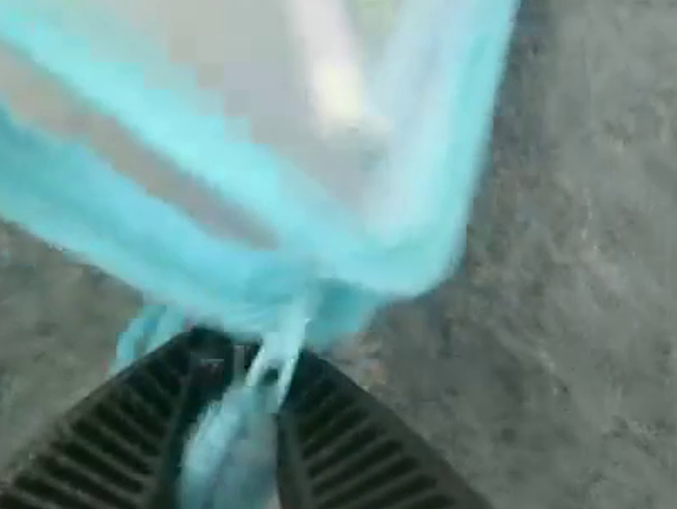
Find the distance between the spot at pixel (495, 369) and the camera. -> The spot at pixel (495, 369) sits about 0.224 m away.
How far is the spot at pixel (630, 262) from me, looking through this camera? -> Approximately 0.233 m.
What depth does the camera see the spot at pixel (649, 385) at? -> Roughly 0.230 m from the viewpoint.
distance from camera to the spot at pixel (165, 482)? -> It's roughly 0.098 m from the lens.
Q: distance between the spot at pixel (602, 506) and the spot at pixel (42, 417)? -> 0.159 m or so.
